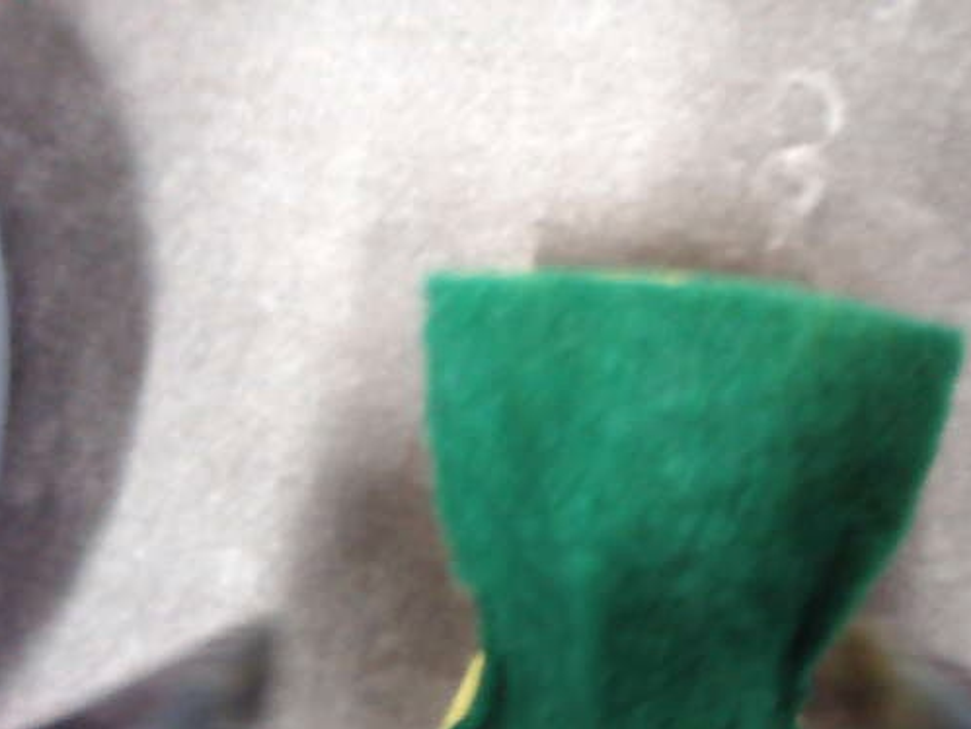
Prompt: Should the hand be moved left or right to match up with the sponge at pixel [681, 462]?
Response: Right

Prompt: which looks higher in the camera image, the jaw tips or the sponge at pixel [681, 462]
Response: The sponge at pixel [681, 462]

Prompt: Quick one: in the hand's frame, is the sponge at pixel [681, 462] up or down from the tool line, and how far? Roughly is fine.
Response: Up: 4 cm

